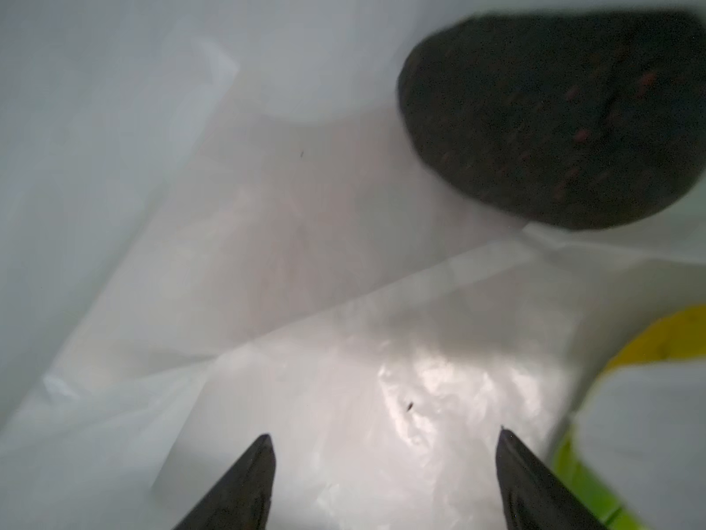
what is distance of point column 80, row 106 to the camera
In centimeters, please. Approximately 18.2 cm.
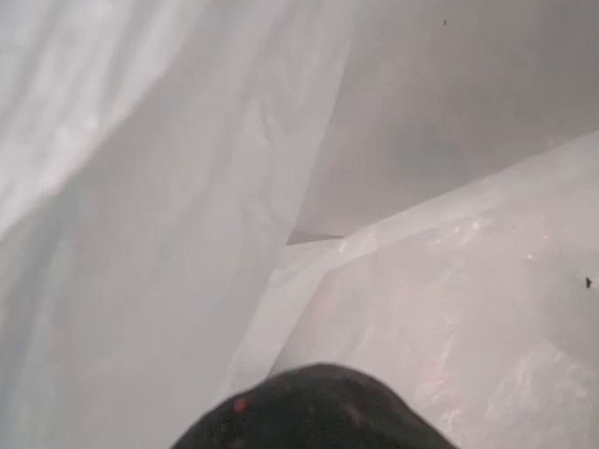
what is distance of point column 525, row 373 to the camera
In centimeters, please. Approximately 25.1 cm.
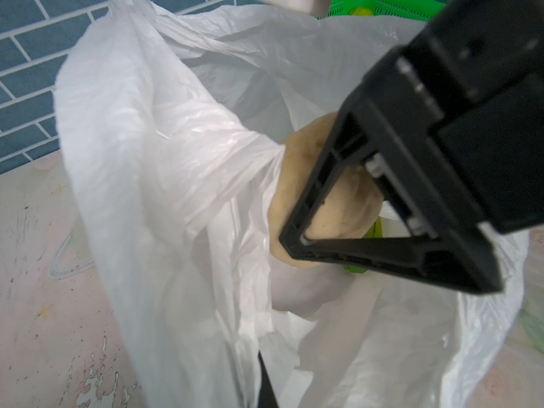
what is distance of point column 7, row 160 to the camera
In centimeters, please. Approximately 41.3 cm.
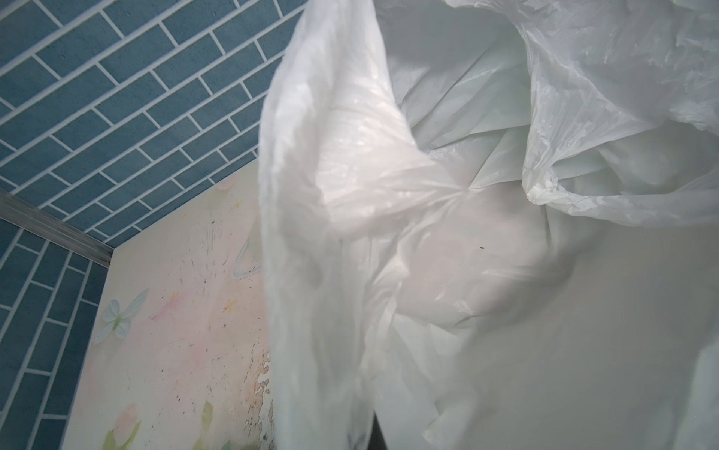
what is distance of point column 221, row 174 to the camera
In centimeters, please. Approximately 61.0 cm.
